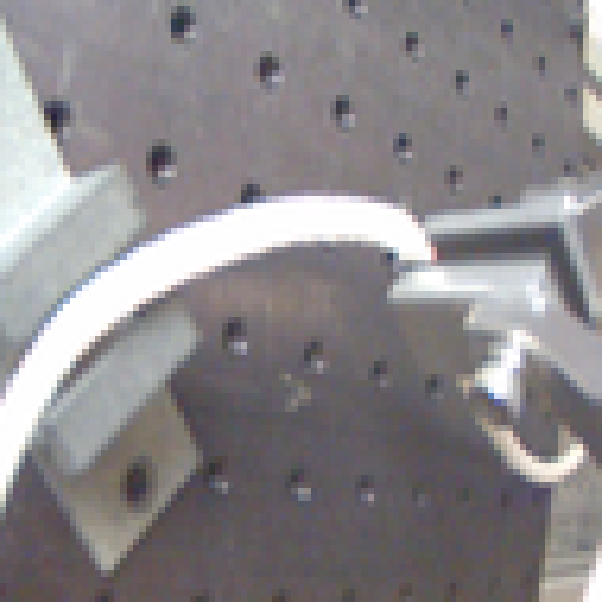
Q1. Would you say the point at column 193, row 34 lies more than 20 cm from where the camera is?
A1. No

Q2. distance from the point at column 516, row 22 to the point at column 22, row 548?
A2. Roughly 20.5 cm

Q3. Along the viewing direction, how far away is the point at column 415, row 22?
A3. Roughly 19.0 cm

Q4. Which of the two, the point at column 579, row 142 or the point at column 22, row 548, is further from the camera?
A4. The point at column 579, row 142

